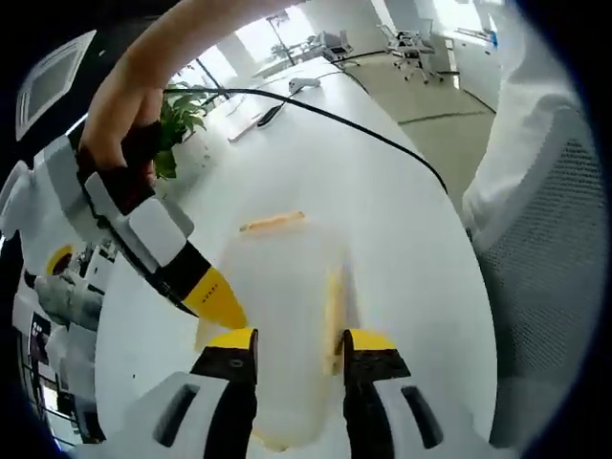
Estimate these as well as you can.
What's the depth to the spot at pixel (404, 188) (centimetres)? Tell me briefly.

The spot at pixel (404, 188) lies at roughly 21.9cm from the camera.

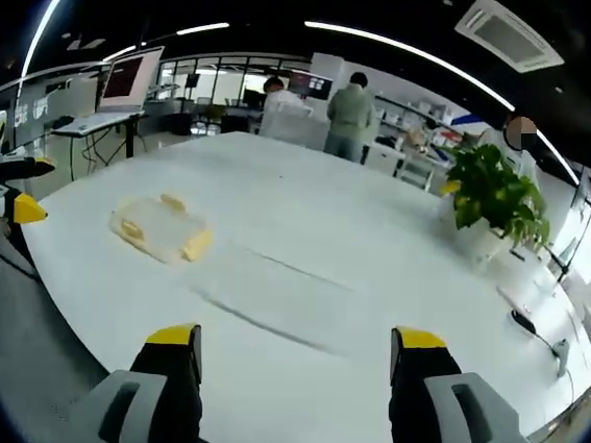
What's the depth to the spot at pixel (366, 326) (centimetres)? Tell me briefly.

The spot at pixel (366, 326) lies at roughly 24.6cm from the camera.

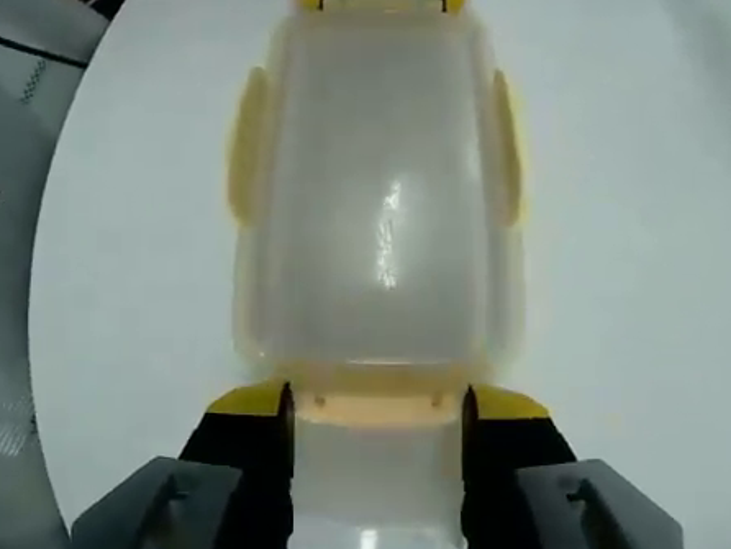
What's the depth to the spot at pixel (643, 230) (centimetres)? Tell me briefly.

The spot at pixel (643, 230) lies at roughly 13.3cm from the camera.

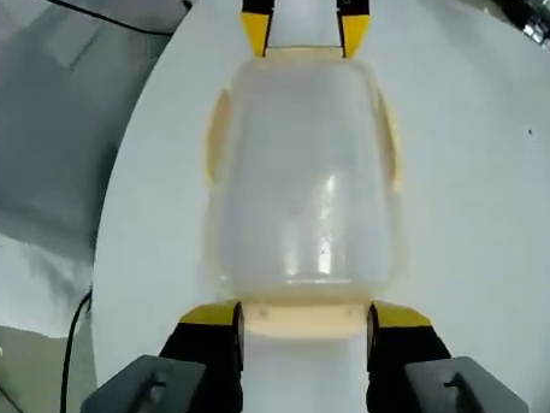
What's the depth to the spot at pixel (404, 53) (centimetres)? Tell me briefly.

The spot at pixel (404, 53) lies at roughly 28.7cm from the camera.

